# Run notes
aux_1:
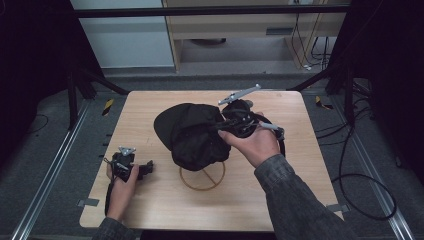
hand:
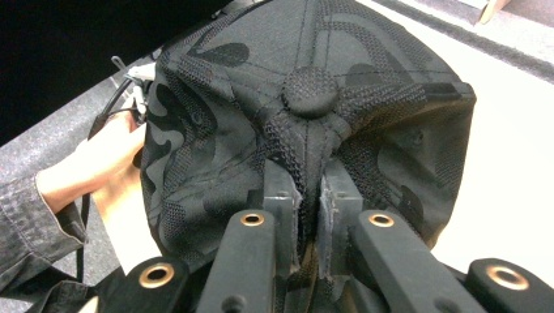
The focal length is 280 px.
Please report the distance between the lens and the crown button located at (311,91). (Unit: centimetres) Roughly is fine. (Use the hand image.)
About 10 cm.
